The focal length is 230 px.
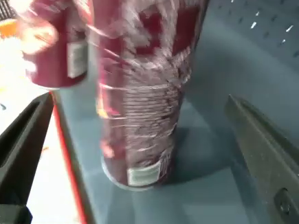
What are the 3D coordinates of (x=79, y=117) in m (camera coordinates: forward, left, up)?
(0.263, 0.085, -0.007)

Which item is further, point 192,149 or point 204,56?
point 204,56

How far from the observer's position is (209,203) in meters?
0.21

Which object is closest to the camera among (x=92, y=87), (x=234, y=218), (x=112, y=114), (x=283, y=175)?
(x=283, y=175)

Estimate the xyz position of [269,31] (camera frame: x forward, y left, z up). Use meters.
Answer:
(0.319, -0.159, 0.108)

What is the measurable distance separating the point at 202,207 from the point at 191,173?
32 millimetres

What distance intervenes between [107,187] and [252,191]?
5.27 inches

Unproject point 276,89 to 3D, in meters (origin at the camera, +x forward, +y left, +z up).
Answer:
(0.307, -0.161, 0.029)

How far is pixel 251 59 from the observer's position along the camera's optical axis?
0.34m

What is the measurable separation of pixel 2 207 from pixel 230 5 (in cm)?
39.7

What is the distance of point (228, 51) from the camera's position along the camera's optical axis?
35.9cm

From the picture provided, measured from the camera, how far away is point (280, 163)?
0.09 meters

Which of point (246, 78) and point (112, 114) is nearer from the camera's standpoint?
point (112, 114)

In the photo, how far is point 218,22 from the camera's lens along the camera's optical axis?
1.302ft

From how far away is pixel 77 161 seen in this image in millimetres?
228

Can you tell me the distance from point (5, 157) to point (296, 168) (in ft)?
0.34

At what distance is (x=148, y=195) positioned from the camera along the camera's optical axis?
210mm

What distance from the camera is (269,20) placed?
1.029 feet

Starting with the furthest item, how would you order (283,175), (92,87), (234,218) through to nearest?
(92,87)
(234,218)
(283,175)

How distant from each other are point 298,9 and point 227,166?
0.20m

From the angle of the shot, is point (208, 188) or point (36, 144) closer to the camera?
point (36, 144)

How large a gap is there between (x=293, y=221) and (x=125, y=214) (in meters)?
0.15

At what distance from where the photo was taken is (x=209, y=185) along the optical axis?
220mm
